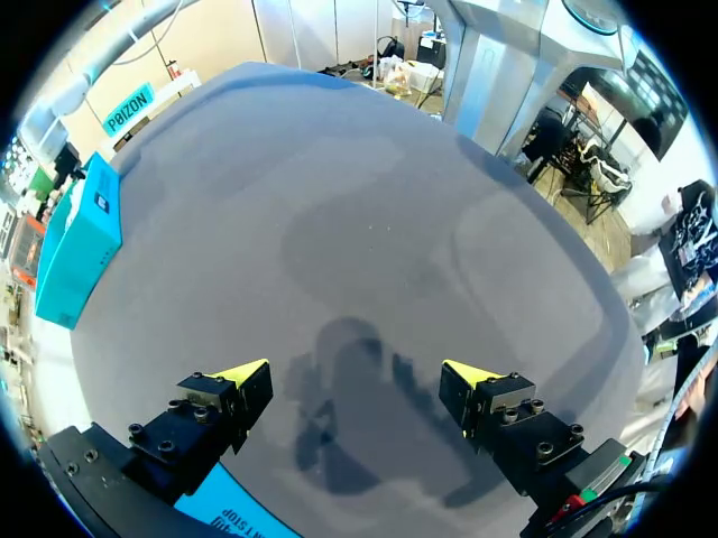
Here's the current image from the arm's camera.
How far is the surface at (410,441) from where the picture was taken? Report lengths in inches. approximately 7.9 inches
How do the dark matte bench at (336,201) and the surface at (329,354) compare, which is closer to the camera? the surface at (329,354)
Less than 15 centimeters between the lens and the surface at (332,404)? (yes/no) no
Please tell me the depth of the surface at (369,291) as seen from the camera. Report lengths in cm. approximately 26.2 centimeters
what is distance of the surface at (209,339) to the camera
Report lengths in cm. approximately 24.2 centimeters
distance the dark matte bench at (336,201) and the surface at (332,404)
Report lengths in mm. approximately 249 millimeters
